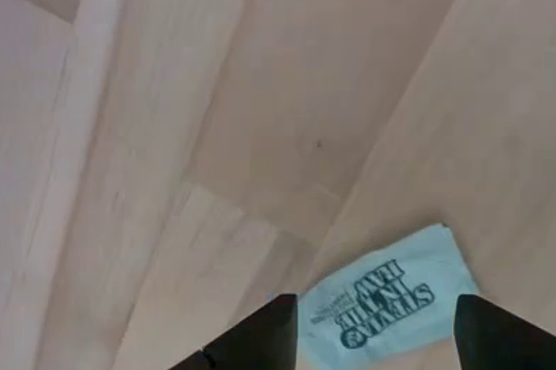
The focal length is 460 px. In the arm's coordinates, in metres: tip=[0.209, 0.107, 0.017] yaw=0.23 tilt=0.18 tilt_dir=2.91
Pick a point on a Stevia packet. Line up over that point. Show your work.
Stevia packet: at (386, 304)
Going straight down, the gripper lands at: (371, 273)
Error right in the picture: about 0.005 m
Error up in the picture: about -0.010 m
Picture right, in the arm's axes = (cos(yaw), sin(yaw)) = (cos(0.23), sin(0.23)) = (0.974, 0.228)
Picture up, in the arm's axes = (-sin(yaw), cos(yaw)) = (-0.228, 0.974)
Move = error right * picture right + error up * picture up = 0.005 * (0.974, 0.228) + (-0.010) * (-0.228, 0.974) = (0.007, -0.009) m
Target = tip + move = (0.209, 0.107) + (0.007, -0.009) = (0.216, 0.098) m
Distance to move = sqrt(0.007^2 + (-0.009)^2) = 0.011 m
Lined up before the move (within 0.02 m)? 0.011 < 0.02, so yes
